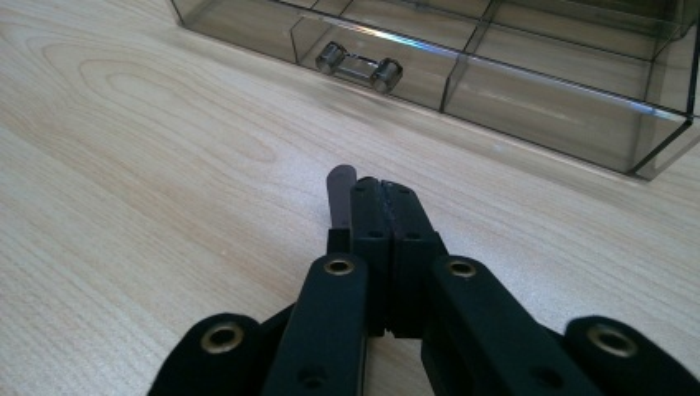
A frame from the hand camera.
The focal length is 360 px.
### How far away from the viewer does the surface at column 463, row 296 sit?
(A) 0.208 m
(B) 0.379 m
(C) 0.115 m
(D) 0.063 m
D

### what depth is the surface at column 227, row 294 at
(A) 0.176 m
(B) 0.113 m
B

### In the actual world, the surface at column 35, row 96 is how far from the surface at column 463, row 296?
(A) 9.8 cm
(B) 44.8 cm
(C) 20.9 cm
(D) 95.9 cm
C

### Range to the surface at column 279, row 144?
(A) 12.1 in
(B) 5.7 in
B

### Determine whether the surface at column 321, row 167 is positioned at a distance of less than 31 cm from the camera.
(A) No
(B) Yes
B

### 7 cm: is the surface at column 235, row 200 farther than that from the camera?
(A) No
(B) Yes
B

